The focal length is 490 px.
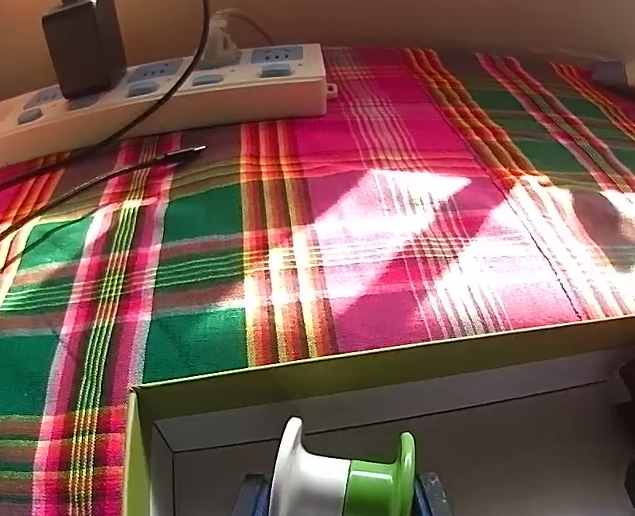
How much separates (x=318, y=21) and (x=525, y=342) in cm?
36.5

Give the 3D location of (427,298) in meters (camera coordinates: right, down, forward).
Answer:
(0.041, 0.014, 0.178)

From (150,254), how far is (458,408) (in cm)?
13.9

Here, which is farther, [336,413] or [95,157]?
[95,157]

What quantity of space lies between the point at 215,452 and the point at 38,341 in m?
0.09

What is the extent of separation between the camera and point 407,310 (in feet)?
0.57

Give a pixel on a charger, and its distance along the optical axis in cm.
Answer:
(85,45), 26.7 cm

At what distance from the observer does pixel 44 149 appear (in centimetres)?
28.3

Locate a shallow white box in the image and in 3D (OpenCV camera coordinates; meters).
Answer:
(499, 370), at (0.052, 0.031, 0.130)

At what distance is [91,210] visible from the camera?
0.764 ft

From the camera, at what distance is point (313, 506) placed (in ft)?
0.31

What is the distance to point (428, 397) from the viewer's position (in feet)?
0.43

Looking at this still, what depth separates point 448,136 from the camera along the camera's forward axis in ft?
0.91

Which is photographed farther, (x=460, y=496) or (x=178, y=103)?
(x=178, y=103)

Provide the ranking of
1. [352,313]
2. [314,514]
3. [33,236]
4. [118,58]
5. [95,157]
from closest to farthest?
[314,514], [352,313], [33,236], [95,157], [118,58]

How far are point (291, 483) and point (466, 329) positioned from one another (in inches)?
3.72

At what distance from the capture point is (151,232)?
8.43 inches

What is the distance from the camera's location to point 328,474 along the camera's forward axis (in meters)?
0.10

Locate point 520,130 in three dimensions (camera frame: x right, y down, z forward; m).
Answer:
(0.127, -0.086, 0.289)

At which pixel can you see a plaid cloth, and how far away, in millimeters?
(340,237), 204 millimeters
